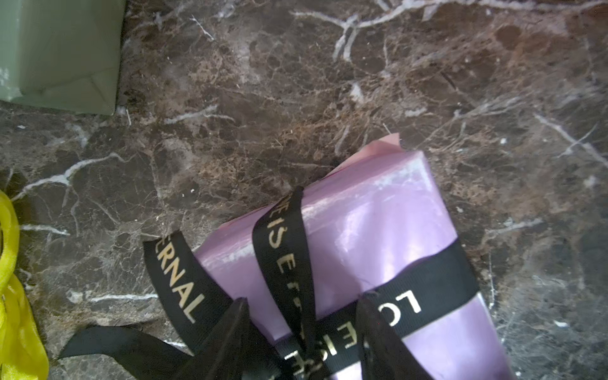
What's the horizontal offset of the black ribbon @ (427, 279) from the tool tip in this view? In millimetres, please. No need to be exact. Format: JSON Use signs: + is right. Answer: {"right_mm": 56}
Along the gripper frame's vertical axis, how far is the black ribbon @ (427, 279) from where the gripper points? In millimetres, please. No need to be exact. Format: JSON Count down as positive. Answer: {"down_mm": -12}
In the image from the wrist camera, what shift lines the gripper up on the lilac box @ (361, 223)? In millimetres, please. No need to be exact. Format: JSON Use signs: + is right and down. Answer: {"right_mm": 26, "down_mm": -33}
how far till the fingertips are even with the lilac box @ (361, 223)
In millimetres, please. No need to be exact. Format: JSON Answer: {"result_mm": 15}
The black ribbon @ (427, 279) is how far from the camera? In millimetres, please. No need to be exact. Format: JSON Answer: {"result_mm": 94}
